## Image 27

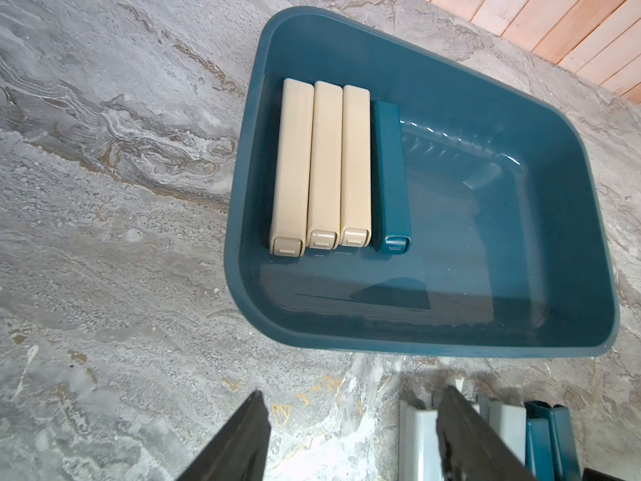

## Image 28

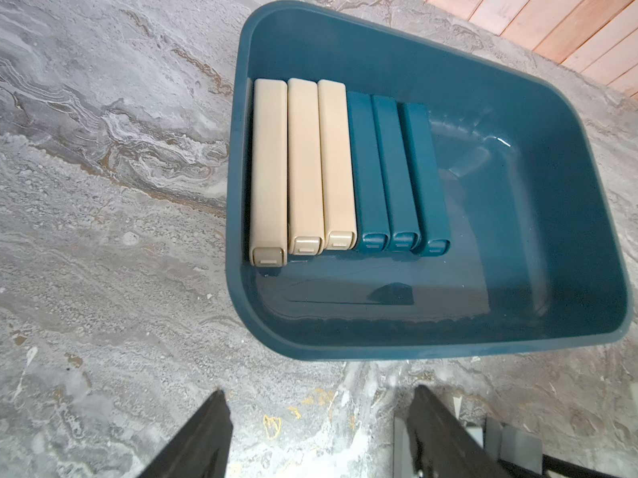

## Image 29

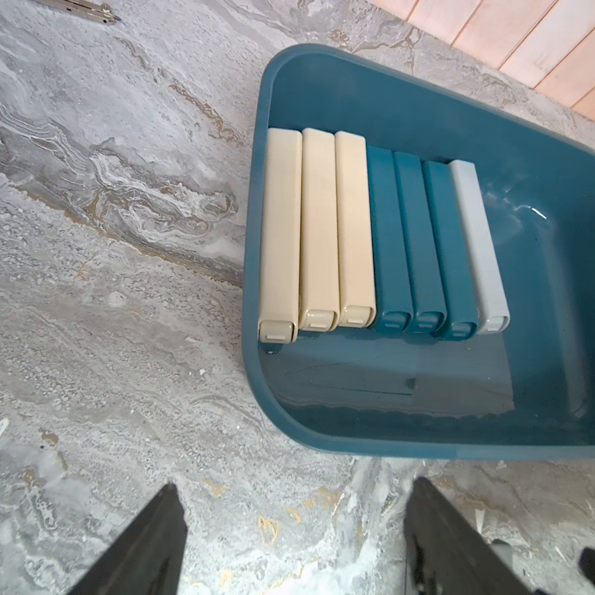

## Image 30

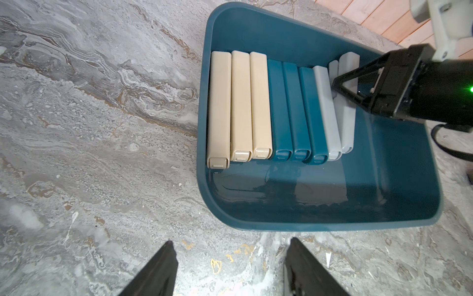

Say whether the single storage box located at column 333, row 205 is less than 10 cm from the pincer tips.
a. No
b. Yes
a.

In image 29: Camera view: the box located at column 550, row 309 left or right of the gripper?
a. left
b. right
b.

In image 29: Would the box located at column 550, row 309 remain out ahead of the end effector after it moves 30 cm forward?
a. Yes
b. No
b.

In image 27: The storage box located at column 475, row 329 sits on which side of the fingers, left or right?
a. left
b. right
b.

